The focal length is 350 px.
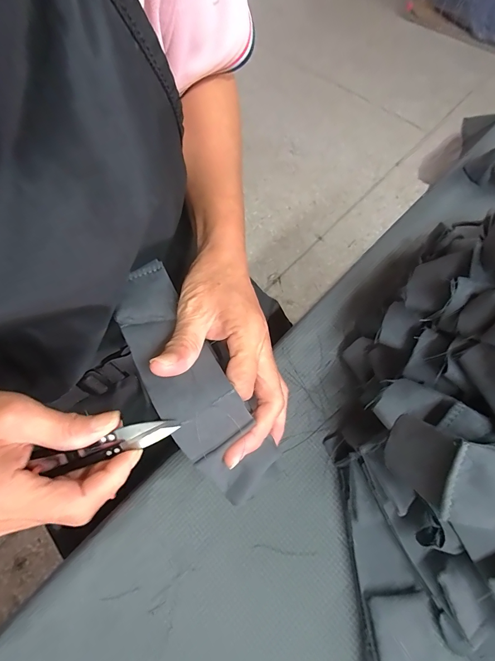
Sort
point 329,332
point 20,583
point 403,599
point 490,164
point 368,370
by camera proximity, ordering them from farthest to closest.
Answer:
point 20,583 → point 490,164 → point 329,332 → point 368,370 → point 403,599

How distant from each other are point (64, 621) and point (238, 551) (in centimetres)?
13.3

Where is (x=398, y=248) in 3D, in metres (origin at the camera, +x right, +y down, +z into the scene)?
(0.169, -0.092, 0.388)

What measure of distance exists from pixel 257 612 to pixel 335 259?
128.5cm

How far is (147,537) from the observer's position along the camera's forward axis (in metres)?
0.274

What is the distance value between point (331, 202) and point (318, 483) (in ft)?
5.000

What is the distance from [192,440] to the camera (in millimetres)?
203

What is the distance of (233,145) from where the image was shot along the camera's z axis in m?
0.292

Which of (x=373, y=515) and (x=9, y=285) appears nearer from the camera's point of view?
(x=9, y=285)

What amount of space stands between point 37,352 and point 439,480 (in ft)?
0.851

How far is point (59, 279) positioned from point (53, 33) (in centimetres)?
10.3

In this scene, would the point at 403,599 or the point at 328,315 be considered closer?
the point at 403,599

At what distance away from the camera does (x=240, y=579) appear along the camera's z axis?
0.870ft

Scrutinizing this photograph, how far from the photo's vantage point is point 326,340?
1.123ft

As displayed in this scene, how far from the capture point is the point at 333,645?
9.70 inches

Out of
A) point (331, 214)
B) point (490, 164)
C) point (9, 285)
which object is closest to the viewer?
point (9, 285)

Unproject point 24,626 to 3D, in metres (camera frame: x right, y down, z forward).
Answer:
(-0.162, 0.215, 0.253)

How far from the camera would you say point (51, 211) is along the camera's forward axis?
0.165m

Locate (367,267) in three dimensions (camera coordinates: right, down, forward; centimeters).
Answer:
(13.8, -7.3, 40.1)

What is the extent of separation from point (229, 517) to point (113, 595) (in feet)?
0.329

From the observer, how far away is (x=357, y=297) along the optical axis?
379mm

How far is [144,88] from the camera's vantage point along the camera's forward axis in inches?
6.74

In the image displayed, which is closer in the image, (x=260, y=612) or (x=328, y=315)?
(x=260, y=612)
